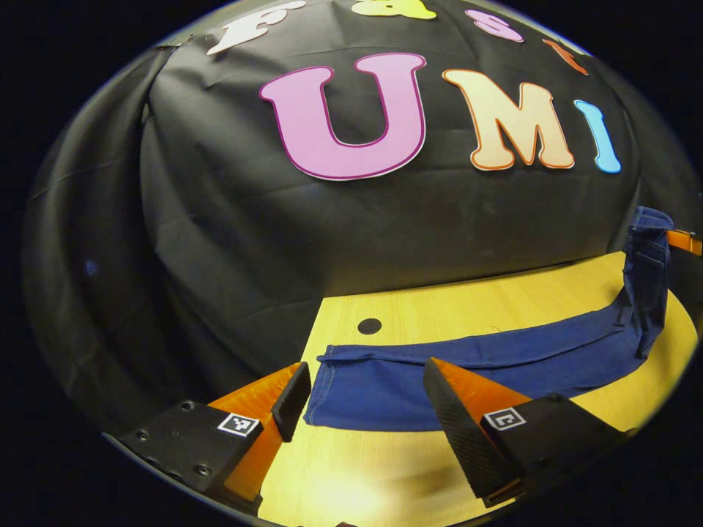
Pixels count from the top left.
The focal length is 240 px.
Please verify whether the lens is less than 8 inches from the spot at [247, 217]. no
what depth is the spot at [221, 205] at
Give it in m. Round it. 0.48 metres
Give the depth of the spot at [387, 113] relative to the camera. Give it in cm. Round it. 35 centimetres
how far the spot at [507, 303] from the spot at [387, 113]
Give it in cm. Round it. 53 centimetres
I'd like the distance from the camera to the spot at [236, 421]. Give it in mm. 62 millimetres
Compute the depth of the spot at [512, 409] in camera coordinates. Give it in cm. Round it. 6 centimetres
